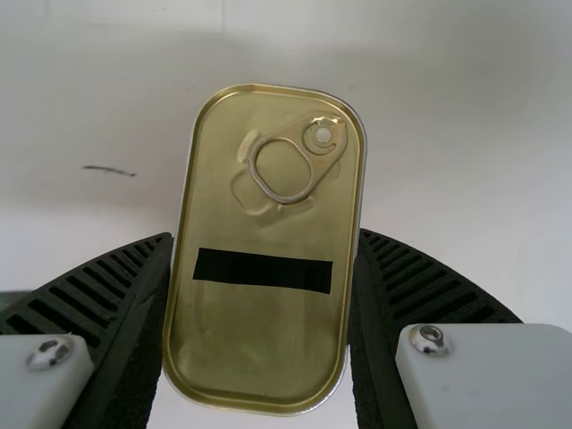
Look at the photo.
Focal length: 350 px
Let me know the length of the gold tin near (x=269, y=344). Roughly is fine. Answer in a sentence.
End to end, the gold tin near (x=269, y=344) spans about 10cm.
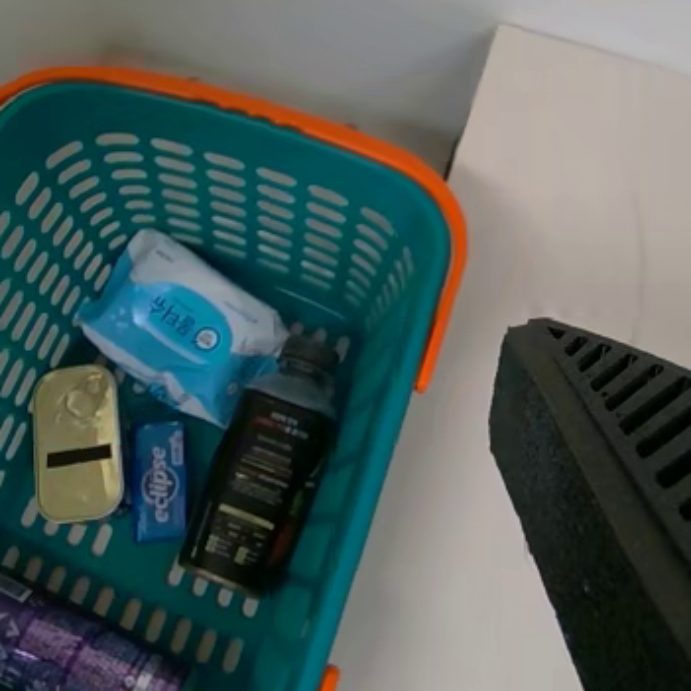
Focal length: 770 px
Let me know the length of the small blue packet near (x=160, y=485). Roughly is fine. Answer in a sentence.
End to end, the small blue packet near (x=160, y=485) spans about 8cm.
